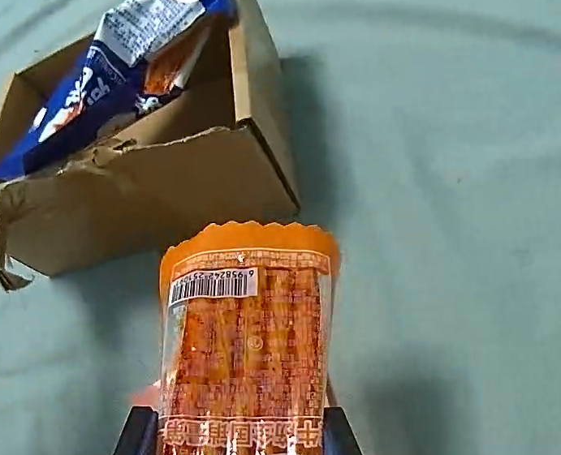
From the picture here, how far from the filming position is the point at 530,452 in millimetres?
177

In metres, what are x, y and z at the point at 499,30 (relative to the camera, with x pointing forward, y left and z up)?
(0.288, -0.143, 0.131)

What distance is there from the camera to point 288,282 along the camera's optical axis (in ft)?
0.440

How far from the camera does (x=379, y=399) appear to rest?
21.0 cm

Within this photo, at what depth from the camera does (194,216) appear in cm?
26.2

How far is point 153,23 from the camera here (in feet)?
0.796

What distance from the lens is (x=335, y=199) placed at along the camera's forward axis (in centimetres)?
26.7

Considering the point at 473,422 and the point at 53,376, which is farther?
the point at 53,376

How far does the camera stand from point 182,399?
0.111 meters

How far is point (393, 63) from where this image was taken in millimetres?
299

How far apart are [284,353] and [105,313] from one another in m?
0.190

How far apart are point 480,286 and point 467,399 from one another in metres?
0.052

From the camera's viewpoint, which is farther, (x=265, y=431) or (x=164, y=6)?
(x=164, y=6)

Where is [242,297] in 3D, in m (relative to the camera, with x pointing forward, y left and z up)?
(0.130, 0.010, -0.018)

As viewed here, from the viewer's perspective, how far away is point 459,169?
251 millimetres

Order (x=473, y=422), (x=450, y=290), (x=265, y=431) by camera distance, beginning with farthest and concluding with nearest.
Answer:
(x=450, y=290)
(x=473, y=422)
(x=265, y=431)

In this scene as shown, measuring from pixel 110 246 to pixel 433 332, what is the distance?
183 mm

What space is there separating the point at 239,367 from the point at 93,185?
143 mm

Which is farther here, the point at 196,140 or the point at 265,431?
the point at 196,140

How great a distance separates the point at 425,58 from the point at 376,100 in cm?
4.6

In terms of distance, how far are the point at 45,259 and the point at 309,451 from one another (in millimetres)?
236

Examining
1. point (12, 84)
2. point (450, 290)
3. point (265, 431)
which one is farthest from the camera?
point (12, 84)

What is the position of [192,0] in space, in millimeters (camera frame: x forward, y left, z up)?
(241, 43, 120)
